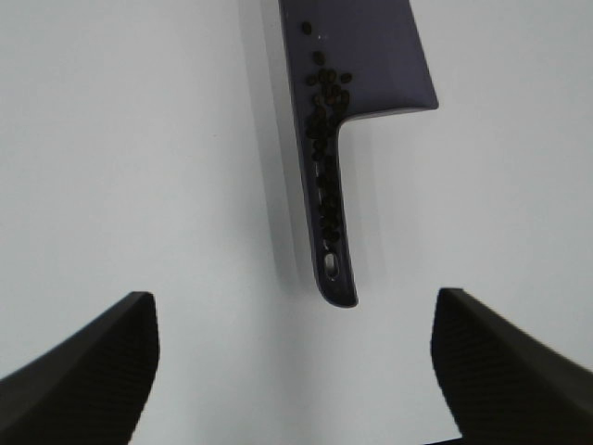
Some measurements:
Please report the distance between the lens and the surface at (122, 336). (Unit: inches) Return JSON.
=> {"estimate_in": 3.8}
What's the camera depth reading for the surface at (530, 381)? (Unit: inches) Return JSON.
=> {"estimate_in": 3.1}
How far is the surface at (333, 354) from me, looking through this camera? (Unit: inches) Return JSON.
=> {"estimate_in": 9.4}
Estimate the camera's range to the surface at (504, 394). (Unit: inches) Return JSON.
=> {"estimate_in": 3.4}
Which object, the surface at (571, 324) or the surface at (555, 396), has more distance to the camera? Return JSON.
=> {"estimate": "surface at (571, 324)"}
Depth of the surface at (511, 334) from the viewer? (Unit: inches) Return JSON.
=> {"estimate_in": 3.7}
